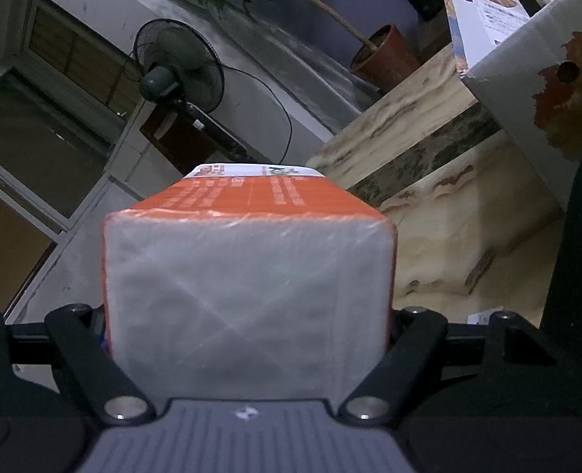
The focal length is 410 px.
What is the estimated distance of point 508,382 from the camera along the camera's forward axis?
6.6cm

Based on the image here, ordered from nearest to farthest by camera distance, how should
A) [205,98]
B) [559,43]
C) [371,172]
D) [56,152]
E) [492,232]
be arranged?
1. [559,43]
2. [492,232]
3. [371,172]
4. [205,98]
5. [56,152]

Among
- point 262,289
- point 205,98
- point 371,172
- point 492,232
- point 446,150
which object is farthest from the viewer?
point 205,98

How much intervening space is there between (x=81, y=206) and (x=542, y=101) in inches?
121.59

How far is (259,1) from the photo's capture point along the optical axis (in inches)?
63.50

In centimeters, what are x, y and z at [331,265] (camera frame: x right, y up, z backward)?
(0.8, -0.6, -7.9)

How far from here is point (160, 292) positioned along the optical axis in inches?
3.03

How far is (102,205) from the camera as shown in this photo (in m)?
2.832

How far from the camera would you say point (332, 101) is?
1.696 m

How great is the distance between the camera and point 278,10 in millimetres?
1745

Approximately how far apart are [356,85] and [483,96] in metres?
1.607

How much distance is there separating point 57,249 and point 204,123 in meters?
1.814

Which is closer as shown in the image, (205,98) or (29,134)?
(205,98)

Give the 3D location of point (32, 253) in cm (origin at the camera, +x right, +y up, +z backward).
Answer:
(-188.4, -16.7, -260.9)

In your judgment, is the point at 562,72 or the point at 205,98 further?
the point at 205,98

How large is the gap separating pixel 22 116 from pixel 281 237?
361.6 centimetres

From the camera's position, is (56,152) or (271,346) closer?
(271,346)

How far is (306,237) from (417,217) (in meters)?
0.552

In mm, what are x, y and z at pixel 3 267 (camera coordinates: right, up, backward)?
(-2069, -282, -2469)

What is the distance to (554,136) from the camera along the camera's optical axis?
23.8 centimetres

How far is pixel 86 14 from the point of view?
1.555m

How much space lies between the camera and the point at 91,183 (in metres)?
2.980
